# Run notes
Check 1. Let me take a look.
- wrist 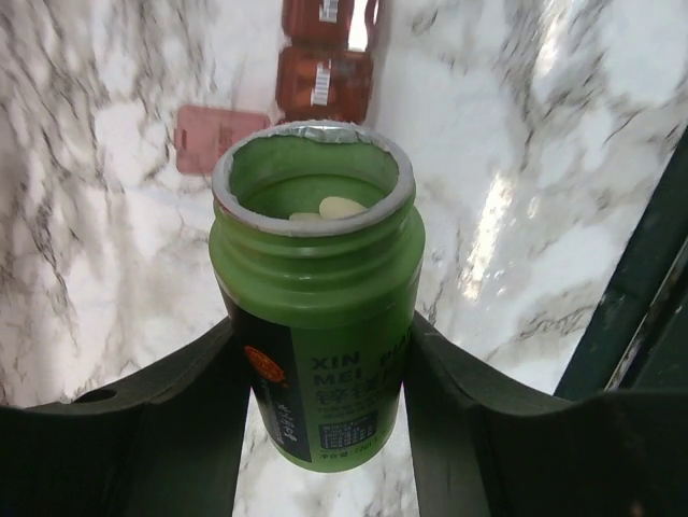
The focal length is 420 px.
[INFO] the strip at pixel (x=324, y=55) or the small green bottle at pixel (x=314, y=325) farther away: the strip
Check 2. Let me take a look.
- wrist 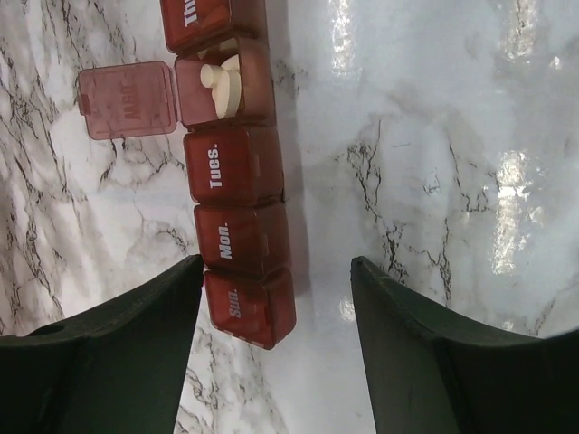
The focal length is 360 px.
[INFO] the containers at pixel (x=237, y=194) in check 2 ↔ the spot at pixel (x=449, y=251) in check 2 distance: 8.6 centimeters
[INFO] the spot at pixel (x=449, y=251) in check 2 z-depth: 14.1 centimeters
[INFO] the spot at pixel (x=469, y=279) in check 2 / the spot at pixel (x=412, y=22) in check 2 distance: 10.0 centimeters
